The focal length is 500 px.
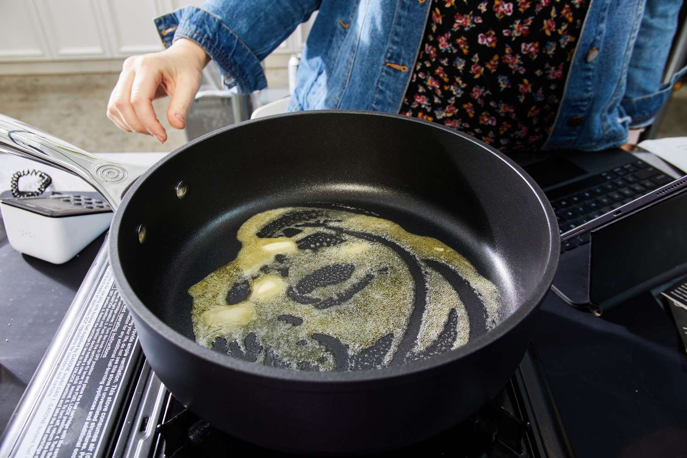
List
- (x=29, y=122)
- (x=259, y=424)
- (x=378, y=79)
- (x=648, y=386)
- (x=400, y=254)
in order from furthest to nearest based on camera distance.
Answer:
(x=29, y=122) → (x=378, y=79) → (x=400, y=254) → (x=648, y=386) → (x=259, y=424)

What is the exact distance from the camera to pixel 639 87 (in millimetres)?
859

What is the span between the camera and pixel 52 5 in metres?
2.43

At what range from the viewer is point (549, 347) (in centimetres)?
52

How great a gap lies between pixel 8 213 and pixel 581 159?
817 millimetres

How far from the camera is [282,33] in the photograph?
0.79 metres

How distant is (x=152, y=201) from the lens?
528 mm

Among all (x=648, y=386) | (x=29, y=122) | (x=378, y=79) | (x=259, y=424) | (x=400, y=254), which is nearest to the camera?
(x=259, y=424)

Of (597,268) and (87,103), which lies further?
(87,103)

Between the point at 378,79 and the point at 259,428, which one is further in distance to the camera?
the point at 378,79

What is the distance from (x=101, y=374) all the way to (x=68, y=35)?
2.65 m

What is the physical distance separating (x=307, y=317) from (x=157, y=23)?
1.76 feet

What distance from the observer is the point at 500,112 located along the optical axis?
2.66ft

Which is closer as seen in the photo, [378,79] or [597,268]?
[597,268]

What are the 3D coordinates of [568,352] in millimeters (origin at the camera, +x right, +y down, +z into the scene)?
(231, 127, 520)

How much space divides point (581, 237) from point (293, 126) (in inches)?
15.8

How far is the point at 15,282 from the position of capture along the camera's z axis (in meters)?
0.59

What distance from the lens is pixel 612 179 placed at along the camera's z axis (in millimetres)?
753

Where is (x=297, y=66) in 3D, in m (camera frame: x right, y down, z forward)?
(-0.10, -0.37, 1.15)

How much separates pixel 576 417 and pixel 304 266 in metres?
0.31

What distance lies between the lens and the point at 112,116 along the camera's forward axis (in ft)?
2.01

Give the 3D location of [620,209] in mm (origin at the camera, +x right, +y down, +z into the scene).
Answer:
(281, -19, 513)

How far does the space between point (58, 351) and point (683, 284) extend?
0.69m
